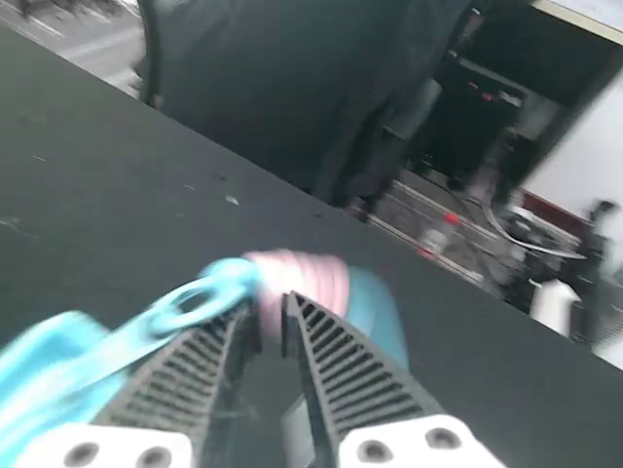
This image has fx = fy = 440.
Depth reading at pixel [371, 301]?
[A] 363 mm [B] 241 mm [C] 545 mm
Answer: A
I want to know how far pixel [31, 263] is from the camera.
[A] 334 mm [B] 126 mm [C] 205 mm
Answer: A
Which is further off, pixel [525, 88] or pixel [494, 213]?
[A] pixel [525, 88] [B] pixel [494, 213]
Answer: B
Which is at less depth: pixel [466, 100] or pixel [609, 411]?
[A] pixel [466, 100] [B] pixel [609, 411]
Answer: B
camera to pixel [577, 371] distance pls
[A] 351 mm [B] 201 mm
Answer: A
Estimate how far pixel [494, 213] lies from pixel [371, 301] in the physical scene.
[A] 2062 mm [B] 1188 mm
Answer: B
Please estimate how far pixel [466, 100] lies from pixel [525, 88].
[A] 147 mm [B] 419 mm [C] 296 mm [D] 209 mm
Answer: A
